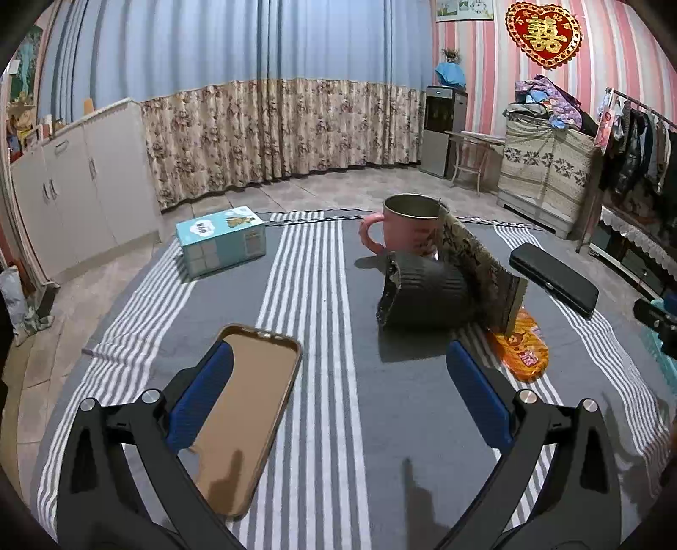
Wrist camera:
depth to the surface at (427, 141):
2.53m
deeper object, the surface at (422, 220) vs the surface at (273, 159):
The surface at (273, 159)
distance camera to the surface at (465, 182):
2.38m
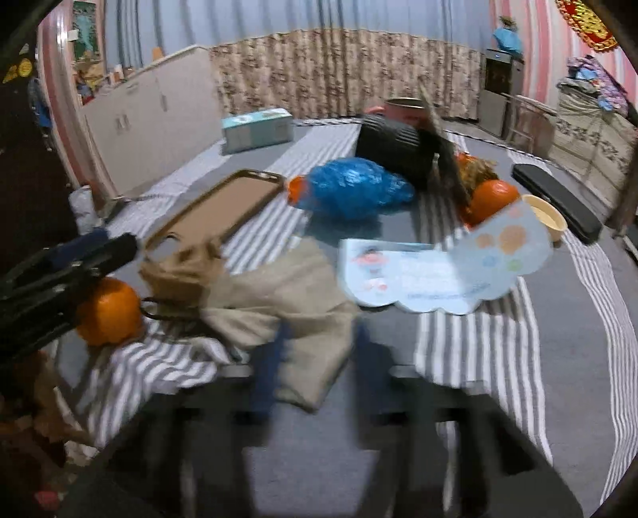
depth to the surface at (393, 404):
0.06m
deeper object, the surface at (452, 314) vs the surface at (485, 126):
The surface at (485, 126)
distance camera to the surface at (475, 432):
0.04m
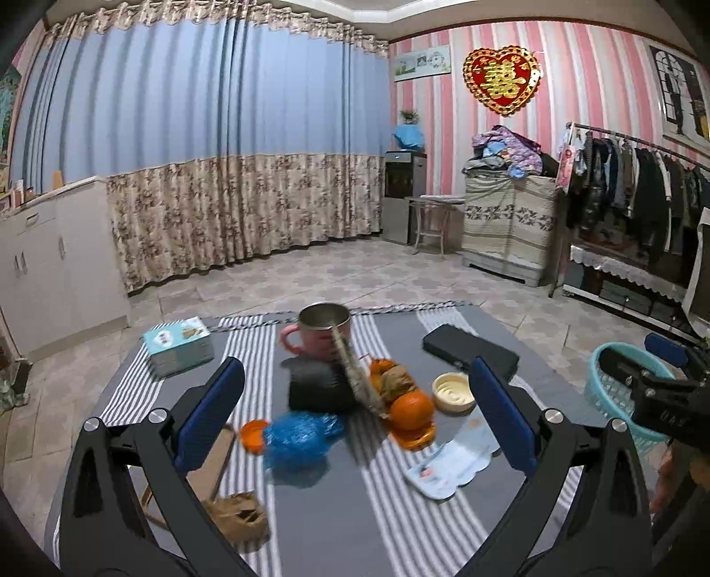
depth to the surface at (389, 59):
2.63m
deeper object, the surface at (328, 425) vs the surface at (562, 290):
The surface at (562, 290)
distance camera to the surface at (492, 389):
0.08m
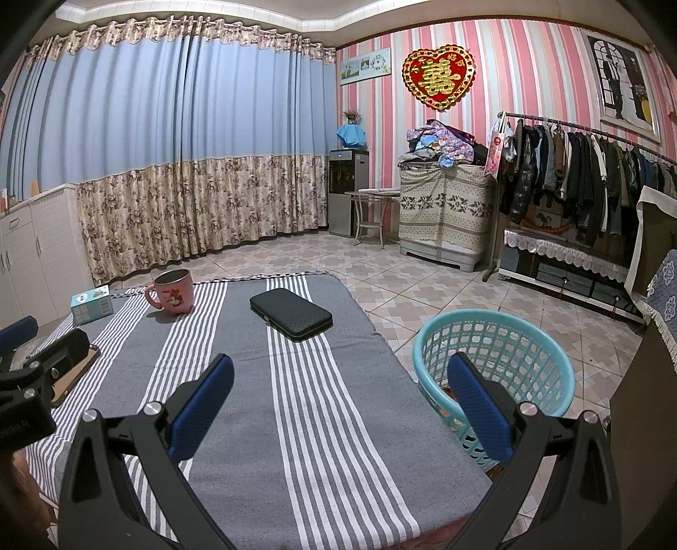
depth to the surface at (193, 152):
1.95m
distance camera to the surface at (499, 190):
1.76m
